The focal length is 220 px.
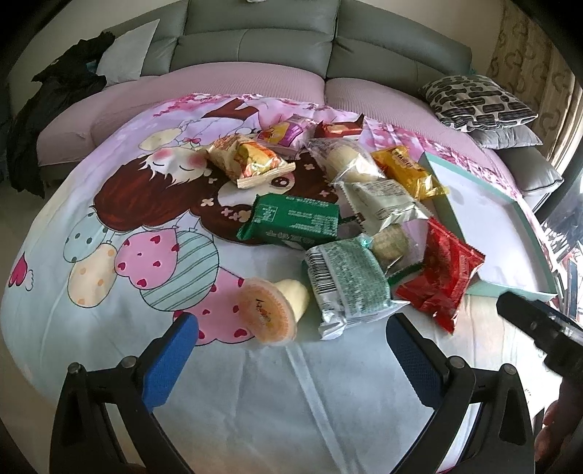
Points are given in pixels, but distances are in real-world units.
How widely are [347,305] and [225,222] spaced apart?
126 mm

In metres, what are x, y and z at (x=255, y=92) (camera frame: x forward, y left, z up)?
(0.446, 0.085, 0.390)

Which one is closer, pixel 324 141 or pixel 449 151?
pixel 324 141

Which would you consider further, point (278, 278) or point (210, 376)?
point (278, 278)

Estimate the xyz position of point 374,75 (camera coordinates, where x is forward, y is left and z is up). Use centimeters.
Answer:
(71.1, -37.2, 77.7)

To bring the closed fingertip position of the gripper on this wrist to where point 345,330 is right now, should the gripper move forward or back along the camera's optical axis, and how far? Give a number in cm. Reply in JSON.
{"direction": "forward", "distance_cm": 2.1}

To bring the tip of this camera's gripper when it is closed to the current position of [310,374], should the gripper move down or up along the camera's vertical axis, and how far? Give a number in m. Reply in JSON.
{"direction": "down", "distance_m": 0.047}

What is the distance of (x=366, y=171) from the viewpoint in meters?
0.21

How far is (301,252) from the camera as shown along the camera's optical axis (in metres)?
0.19

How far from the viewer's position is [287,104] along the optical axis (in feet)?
1.24

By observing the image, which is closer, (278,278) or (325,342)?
(325,342)

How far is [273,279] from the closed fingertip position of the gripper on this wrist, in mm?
43

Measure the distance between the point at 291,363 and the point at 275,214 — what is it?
4.41 inches

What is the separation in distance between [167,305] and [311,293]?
0.11m

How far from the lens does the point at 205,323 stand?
0.14 metres

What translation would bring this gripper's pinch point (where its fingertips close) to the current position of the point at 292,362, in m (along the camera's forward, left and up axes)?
(0.005, -0.001, -0.039)

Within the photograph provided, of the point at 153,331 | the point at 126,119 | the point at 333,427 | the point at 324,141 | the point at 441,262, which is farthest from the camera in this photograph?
the point at 126,119

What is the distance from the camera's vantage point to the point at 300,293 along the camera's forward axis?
0.471 feet

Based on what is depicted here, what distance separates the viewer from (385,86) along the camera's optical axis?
686mm

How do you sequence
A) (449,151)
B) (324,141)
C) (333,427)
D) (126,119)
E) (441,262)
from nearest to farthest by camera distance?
1. (333,427)
2. (441,262)
3. (324,141)
4. (449,151)
5. (126,119)

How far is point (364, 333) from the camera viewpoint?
15.1 cm

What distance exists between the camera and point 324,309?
0.451ft

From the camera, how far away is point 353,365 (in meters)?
0.14

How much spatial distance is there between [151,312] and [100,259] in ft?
0.26

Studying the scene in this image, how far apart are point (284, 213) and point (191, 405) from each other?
0.517 ft

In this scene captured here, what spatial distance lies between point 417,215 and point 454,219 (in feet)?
0.22

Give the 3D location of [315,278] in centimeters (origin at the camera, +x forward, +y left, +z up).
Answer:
(15.1, -1.7, -1.8)
